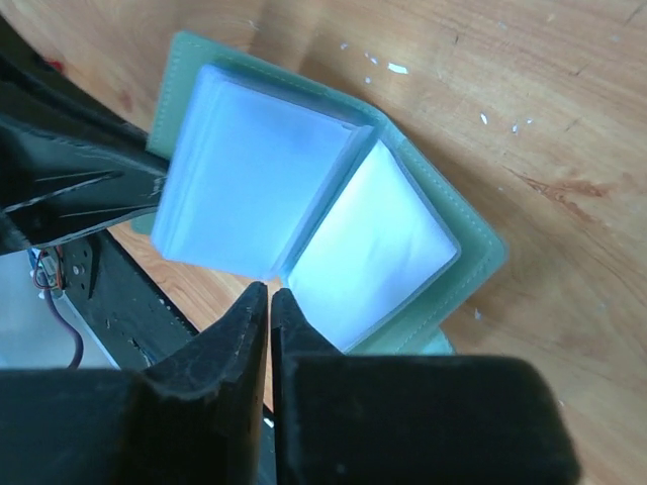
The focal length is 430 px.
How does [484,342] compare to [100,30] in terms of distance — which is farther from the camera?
[100,30]

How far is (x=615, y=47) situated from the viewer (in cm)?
13.0

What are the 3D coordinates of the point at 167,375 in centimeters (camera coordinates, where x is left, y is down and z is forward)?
(2.7, 2.3, 7.2)

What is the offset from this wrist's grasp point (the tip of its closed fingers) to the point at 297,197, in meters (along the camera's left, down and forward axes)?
(-0.008, -0.036, 0.029)

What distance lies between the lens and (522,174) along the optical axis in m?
0.153

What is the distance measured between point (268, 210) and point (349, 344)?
63 mm

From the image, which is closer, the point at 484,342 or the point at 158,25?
the point at 484,342

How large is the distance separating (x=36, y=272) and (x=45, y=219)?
0.324 meters

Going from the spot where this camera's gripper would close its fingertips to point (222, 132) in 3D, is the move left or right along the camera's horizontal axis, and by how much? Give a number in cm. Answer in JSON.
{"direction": "left", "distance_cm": 1.8}

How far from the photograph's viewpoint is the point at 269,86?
0.507 feet

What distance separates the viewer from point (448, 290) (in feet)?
0.483

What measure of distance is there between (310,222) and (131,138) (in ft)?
0.270

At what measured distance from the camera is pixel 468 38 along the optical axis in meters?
0.151

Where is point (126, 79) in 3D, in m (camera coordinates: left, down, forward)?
(0.129, -0.107, 0.273)

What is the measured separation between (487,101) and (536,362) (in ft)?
0.316

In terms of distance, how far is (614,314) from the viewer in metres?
0.148

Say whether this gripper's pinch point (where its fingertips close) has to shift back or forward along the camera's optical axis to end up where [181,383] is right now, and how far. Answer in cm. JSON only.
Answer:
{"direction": "back", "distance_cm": 8.0}

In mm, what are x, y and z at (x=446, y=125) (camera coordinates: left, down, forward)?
(-45, -43, 163)

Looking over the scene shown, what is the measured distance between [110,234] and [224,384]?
32.9 cm

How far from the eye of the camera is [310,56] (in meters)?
0.188

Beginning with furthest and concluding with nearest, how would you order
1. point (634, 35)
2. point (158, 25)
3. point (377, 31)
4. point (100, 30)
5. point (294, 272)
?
point (100, 30), point (158, 25), point (294, 272), point (377, 31), point (634, 35)

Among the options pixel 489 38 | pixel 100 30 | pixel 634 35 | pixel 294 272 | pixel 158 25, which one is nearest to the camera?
pixel 634 35

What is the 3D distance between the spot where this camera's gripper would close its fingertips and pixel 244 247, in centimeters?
5.0

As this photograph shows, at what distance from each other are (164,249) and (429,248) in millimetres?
114

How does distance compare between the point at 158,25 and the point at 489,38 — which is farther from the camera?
the point at 158,25

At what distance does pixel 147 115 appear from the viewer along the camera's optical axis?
0.884 ft

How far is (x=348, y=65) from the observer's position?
179mm
